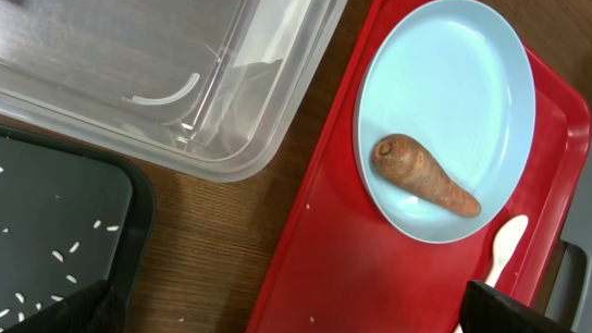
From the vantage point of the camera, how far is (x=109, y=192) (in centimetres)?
19.3

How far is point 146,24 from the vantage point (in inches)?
7.47

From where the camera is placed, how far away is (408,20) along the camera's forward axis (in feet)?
0.828

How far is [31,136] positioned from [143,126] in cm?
5.3

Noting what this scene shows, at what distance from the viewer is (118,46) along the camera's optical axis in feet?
0.607

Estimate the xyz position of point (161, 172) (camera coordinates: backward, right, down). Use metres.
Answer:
(-0.206, -0.079, 0.004)

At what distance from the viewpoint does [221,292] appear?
0.758 feet

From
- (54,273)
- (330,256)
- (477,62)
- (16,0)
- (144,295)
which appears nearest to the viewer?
(16,0)

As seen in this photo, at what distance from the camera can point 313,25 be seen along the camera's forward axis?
0.124 meters

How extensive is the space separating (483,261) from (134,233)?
0.309 meters

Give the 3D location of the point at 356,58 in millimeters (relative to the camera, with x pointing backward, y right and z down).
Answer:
(-240, 41, -73)

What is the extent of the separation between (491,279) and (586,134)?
7.14 inches

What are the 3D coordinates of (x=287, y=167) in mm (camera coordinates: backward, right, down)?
(-241, -6, 0)

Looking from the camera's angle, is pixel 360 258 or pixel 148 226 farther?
pixel 360 258

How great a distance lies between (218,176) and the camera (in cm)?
11.5

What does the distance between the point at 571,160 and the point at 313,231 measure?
0.989 feet

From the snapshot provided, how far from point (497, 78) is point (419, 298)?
202 mm

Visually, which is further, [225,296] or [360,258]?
[360,258]

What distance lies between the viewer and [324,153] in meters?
0.250

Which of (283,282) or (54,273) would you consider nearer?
(54,273)

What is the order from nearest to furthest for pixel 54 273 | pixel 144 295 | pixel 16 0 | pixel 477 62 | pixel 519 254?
pixel 16 0, pixel 54 273, pixel 144 295, pixel 477 62, pixel 519 254

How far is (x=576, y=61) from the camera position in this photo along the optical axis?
1.203 feet

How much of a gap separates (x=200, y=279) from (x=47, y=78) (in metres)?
0.141
